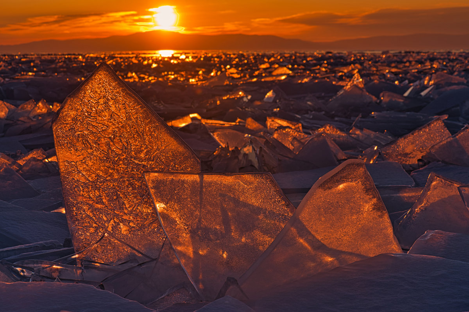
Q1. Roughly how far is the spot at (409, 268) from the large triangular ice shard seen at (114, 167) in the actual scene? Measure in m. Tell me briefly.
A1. Just about 0.90 metres.

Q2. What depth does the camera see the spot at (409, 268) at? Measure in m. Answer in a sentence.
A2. It's roughly 1.76 metres from the lens.

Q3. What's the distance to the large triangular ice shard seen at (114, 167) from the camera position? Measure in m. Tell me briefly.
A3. Somewhere near 2.00 metres.

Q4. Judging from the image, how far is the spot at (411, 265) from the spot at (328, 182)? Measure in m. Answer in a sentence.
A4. They're about 0.31 metres apart.

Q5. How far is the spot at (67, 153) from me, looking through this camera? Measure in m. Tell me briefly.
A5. Looks like 1.99 metres.

